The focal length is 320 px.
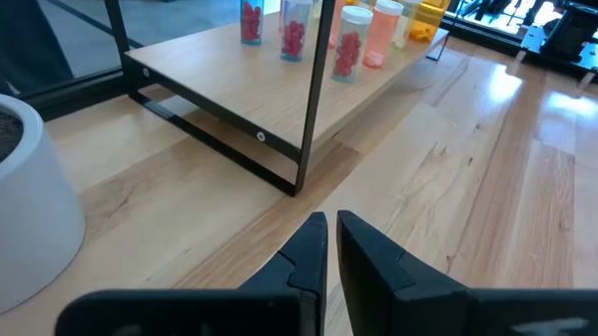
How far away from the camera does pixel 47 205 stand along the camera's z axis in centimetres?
15.2

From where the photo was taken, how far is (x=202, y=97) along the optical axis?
24.5cm

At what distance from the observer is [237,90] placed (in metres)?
0.258

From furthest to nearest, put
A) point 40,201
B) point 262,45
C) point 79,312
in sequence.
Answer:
point 262,45, point 40,201, point 79,312

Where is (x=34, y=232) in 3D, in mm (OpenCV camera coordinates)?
(-123, 30, 148)

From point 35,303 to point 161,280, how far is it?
5.8cm

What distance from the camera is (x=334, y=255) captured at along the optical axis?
20.9 centimetres

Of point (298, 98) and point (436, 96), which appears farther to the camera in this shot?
point (436, 96)

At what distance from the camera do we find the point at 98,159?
0.240 metres

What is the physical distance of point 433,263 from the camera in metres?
0.215

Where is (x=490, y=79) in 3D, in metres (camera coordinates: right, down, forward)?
(0.288, -0.133, 0.481)

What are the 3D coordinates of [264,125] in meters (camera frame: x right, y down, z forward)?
(-0.024, -0.030, 0.226)

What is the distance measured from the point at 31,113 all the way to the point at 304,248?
16.3cm

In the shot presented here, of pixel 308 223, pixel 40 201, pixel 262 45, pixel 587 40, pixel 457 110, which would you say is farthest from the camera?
pixel 587 40

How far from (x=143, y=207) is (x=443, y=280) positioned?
0.201m

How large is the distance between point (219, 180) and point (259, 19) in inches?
6.77

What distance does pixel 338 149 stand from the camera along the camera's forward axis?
296mm

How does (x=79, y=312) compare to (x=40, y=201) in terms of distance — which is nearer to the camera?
(x=79, y=312)

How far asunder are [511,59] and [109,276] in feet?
2.194

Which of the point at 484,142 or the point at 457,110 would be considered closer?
the point at 484,142

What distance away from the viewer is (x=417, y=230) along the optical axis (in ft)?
0.772

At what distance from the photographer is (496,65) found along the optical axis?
534mm

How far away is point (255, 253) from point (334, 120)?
0.114 metres
